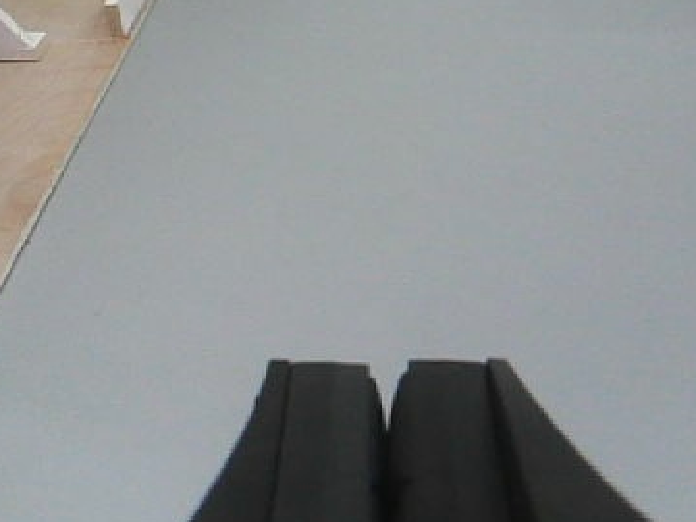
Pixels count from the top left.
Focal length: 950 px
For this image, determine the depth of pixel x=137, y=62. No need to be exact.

7 ft.

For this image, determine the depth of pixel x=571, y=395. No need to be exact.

4 ft.

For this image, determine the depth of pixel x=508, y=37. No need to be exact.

7 ft.

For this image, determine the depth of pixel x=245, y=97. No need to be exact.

6 ft.

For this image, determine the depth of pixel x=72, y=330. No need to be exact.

5 ft.

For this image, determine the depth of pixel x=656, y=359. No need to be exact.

4 ft.

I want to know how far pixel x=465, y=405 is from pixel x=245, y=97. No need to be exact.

6 ft.

